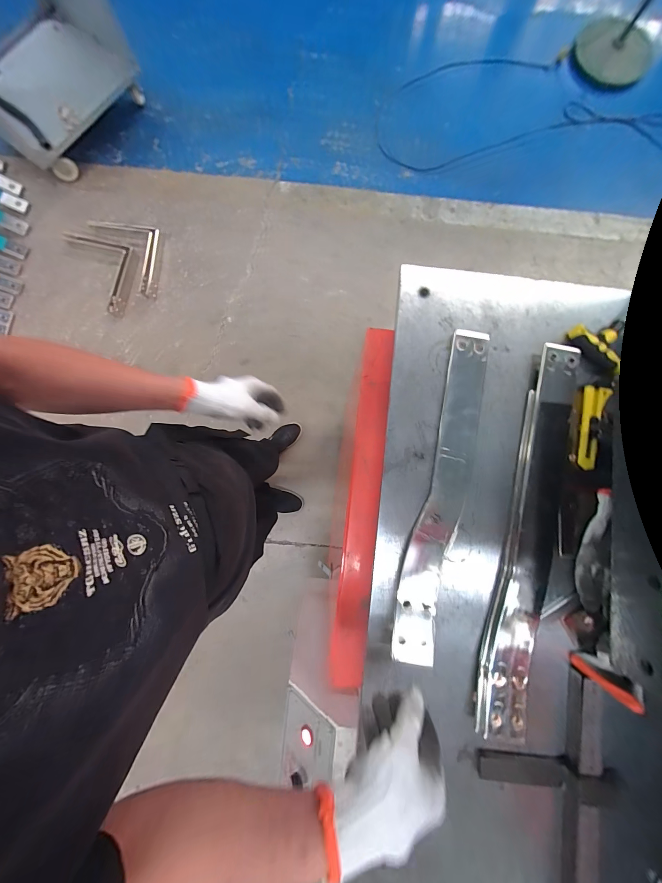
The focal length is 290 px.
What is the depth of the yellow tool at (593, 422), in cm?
45.6
